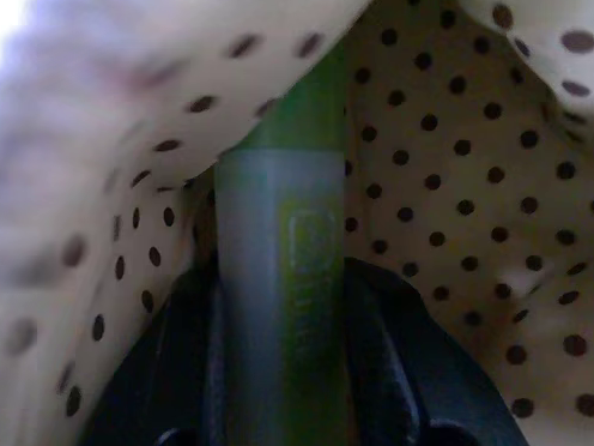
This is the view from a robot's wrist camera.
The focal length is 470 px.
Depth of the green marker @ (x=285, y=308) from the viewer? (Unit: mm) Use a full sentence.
From where the picture was taken, the green marker @ (x=285, y=308) is about 83 millimeters away.

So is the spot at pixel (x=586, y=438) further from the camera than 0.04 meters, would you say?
Yes

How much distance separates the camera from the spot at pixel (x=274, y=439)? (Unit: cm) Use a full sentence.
The spot at pixel (x=274, y=439) has a depth from the camera of 8.7 centimeters.

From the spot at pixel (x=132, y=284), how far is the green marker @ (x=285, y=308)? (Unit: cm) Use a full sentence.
The distance separating the spot at pixel (x=132, y=284) and the green marker @ (x=285, y=308) is roughly 2.9 centimeters.

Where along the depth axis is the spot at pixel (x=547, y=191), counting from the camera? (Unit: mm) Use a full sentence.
From where the picture was taken, the spot at pixel (x=547, y=191) is about 101 millimeters away.

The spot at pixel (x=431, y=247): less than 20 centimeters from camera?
Yes

